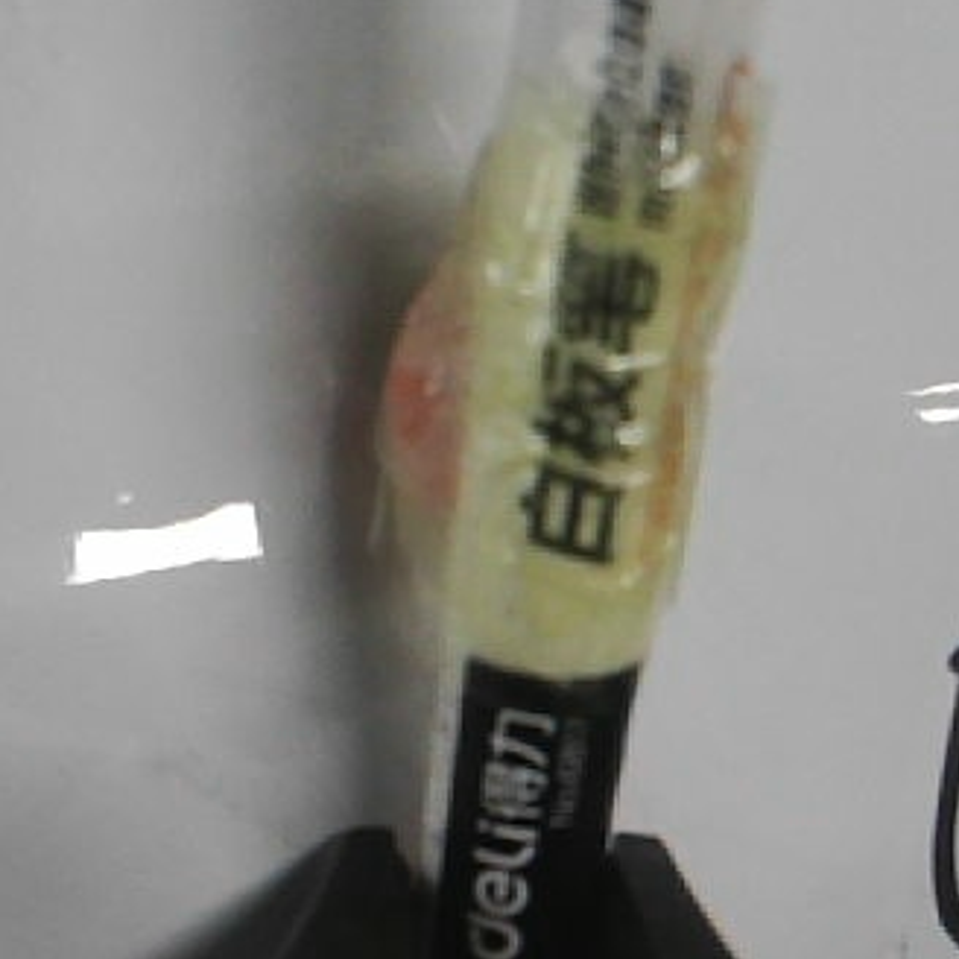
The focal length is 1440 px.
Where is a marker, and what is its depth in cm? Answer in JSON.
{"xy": [545, 384], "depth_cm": 9.5}
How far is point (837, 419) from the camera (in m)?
0.131
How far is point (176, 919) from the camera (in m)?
0.115
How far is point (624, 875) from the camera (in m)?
0.104
